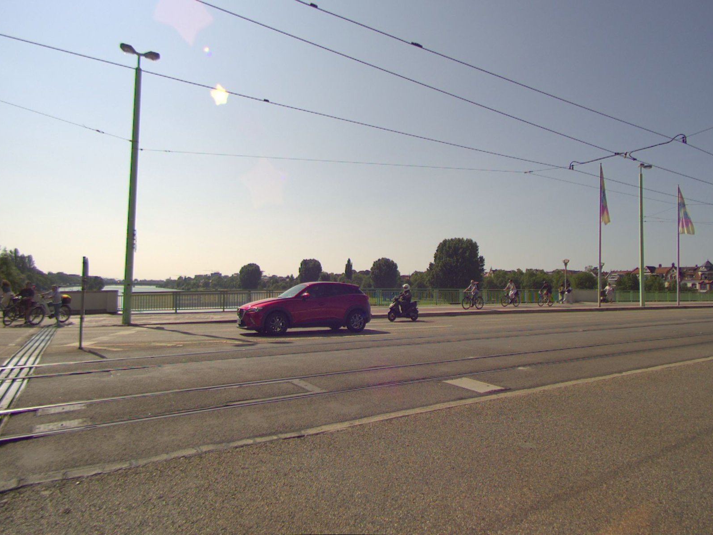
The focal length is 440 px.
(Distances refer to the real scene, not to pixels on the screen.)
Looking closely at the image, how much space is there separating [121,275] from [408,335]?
12.3 m

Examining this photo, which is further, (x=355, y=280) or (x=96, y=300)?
(x=96, y=300)

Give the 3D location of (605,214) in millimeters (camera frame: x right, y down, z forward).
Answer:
(17729, -3636, 32052)

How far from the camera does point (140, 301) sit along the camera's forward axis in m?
21.7

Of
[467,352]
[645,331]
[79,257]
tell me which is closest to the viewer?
[467,352]

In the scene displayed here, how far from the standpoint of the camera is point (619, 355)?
27.5ft

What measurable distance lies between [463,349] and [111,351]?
22.8 feet

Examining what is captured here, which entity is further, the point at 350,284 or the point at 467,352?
the point at 350,284

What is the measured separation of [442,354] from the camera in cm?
831

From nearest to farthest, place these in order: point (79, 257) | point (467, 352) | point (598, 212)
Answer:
point (467, 352) < point (79, 257) < point (598, 212)

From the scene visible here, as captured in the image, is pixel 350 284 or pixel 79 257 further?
pixel 350 284

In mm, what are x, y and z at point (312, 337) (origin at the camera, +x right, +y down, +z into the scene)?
(-1089, 1652, 10779)

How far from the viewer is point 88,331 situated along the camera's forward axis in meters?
12.8

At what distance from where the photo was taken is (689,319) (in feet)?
53.9

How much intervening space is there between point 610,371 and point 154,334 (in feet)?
34.6

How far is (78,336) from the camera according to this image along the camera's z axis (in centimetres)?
1097

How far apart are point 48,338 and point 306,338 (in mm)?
6846

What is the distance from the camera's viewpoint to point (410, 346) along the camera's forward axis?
929cm

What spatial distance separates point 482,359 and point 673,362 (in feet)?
10.8

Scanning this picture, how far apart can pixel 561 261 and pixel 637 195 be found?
7259 millimetres

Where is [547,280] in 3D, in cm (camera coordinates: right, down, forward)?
(1353, 92, 3167)

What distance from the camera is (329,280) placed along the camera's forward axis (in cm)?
1346

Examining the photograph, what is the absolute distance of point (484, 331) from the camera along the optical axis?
12.1 meters
